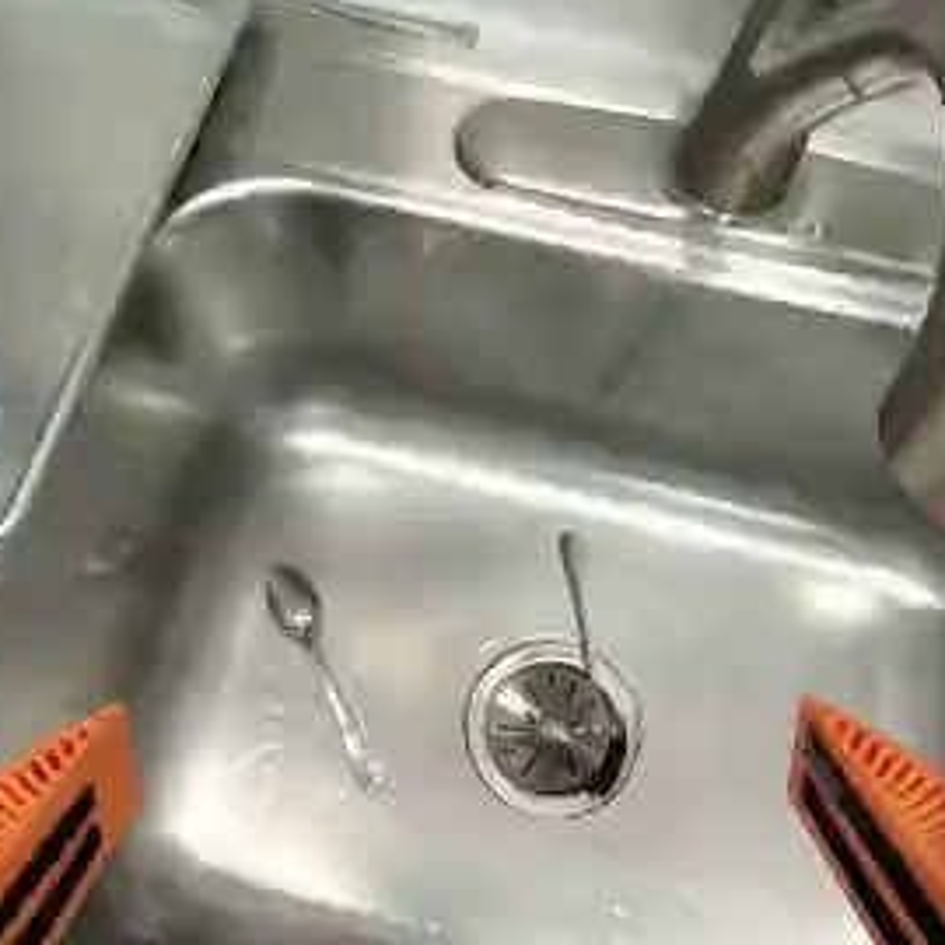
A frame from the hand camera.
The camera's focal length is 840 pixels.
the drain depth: 21.5 inches.
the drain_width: 4.3 inches.
